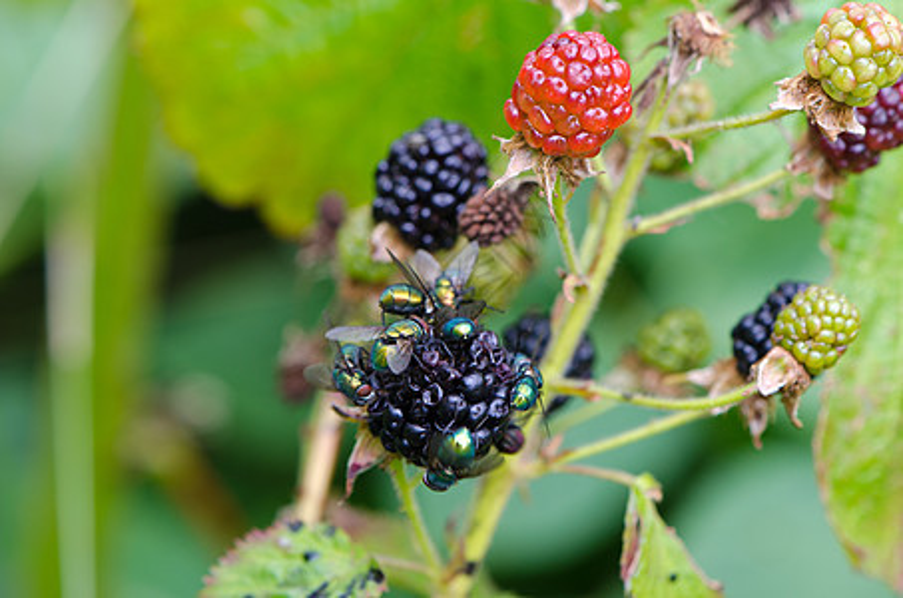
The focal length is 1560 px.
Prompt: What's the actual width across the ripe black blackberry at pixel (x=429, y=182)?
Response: 1.7 cm.

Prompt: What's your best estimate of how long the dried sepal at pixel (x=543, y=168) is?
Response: 1.1 cm.

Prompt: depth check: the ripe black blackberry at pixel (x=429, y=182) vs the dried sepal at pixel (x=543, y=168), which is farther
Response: The ripe black blackberry.

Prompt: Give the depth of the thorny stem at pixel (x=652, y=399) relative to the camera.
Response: 19.2 cm.

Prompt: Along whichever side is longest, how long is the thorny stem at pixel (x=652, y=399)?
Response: 2.5 cm.

